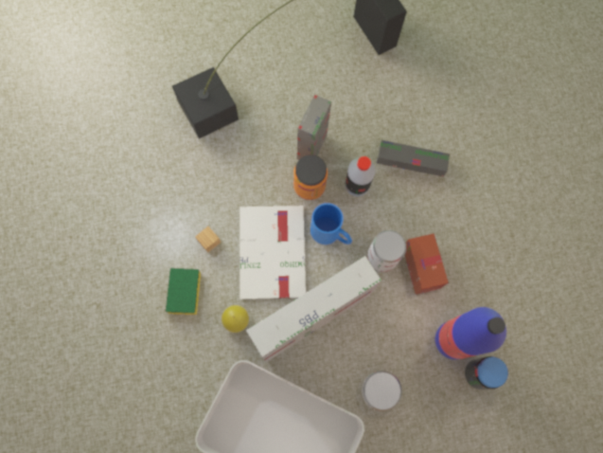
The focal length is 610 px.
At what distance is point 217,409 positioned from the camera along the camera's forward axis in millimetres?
1340

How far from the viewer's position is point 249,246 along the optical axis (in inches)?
56.11

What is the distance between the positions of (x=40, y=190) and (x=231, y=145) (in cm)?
44.8

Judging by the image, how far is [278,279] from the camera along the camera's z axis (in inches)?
55.37

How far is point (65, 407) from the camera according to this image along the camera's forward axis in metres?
1.342

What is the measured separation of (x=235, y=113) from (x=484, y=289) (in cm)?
72.3

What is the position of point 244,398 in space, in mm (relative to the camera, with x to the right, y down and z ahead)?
(-122, 372, 1347)

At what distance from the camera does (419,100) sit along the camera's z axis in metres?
1.546

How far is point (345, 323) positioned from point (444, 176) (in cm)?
43.8

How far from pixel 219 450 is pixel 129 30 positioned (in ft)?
3.392

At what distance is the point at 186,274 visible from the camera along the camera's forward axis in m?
1.388

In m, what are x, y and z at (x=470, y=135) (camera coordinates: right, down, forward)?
(0.428, -0.228, 1.523)

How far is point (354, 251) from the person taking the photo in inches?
56.67

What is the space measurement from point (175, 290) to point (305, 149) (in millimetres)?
428

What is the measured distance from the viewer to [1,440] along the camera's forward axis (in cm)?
132.3

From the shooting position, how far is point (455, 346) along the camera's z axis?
1237 mm

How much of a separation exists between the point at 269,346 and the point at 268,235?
0.324 meters

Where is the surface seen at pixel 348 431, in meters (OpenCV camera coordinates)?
(0.103, 0.444, 1.331)
